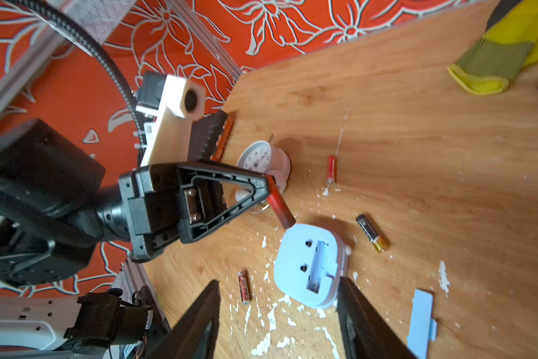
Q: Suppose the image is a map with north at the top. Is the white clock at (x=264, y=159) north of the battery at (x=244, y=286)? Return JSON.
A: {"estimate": "yes"}
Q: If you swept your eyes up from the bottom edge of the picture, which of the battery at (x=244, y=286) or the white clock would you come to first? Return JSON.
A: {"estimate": "the battery"}
